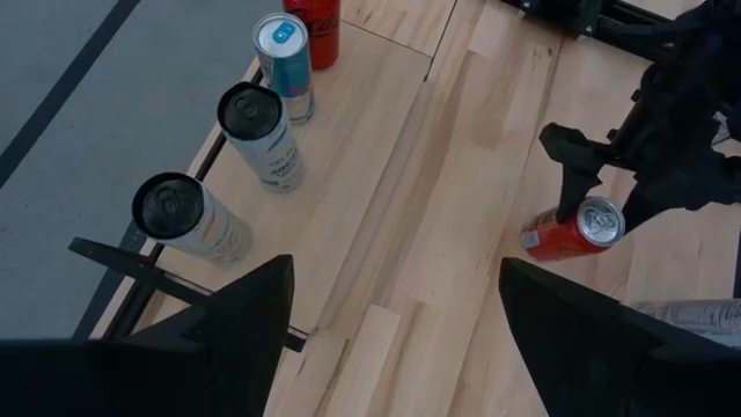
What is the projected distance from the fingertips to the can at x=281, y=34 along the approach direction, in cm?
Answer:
30.4
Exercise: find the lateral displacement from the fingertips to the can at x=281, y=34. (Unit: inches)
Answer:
left by 3.9
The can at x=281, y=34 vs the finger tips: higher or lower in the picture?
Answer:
higher
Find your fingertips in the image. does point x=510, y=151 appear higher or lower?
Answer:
higher
